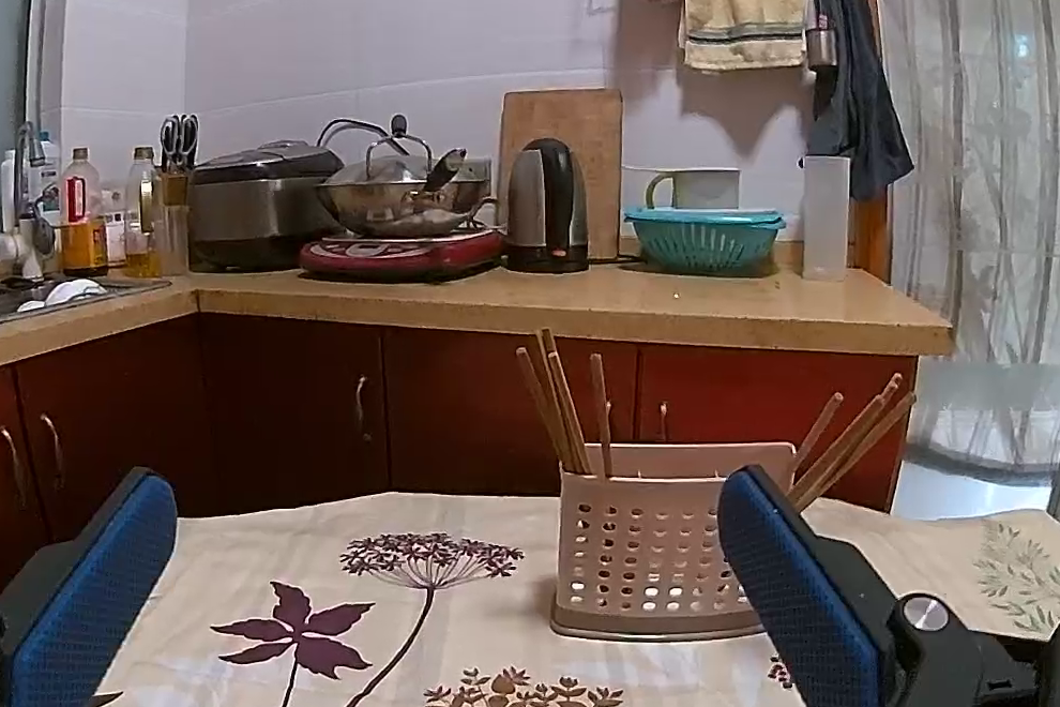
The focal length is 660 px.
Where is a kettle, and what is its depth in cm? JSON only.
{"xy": [547, 191], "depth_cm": 110.6}
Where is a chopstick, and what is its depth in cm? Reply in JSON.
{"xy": [827, 477], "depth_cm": 40.2}
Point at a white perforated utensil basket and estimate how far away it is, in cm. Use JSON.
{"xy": [642, 569], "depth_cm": 44.3}
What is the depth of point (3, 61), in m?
1.346
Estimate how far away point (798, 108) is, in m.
1.169
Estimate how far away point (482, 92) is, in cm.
141.8
